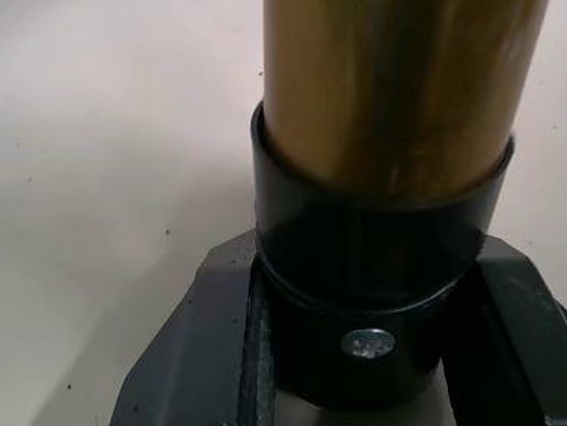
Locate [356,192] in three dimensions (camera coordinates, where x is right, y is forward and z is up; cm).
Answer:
(0.7, 6.0, 0.2)

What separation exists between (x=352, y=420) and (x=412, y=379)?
0.043ft

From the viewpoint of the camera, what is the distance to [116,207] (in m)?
0.115

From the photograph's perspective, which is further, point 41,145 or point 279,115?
point 41,145

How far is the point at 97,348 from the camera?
3.89 inches

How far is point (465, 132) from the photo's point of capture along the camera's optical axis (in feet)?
0.185

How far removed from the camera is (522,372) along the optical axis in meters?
0.062

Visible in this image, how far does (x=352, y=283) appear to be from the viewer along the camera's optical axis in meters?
0.068

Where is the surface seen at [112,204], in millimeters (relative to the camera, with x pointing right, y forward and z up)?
(-33, 115, 2)

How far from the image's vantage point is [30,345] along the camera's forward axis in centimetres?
9.9

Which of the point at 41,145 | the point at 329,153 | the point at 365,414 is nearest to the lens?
the point at 329,153

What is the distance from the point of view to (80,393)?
0.095 meters

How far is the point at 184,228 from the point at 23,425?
0.041 m

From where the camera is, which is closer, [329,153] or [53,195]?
[329,153]

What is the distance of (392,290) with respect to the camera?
6.9 centimetres

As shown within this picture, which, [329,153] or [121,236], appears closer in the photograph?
[329,153]

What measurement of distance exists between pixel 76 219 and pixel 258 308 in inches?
2.22

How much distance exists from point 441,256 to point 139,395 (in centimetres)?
3.6

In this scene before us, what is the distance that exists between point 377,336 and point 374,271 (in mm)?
11

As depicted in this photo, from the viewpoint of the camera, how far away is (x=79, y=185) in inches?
4.64

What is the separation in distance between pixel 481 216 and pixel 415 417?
40 mm

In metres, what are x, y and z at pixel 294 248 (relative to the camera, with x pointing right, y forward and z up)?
(0.001, 0.068, -0.004)

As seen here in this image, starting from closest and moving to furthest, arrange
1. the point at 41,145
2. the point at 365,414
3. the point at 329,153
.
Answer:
1. the point at 329,153
2. the point at 365,414
3. the point at 41,145
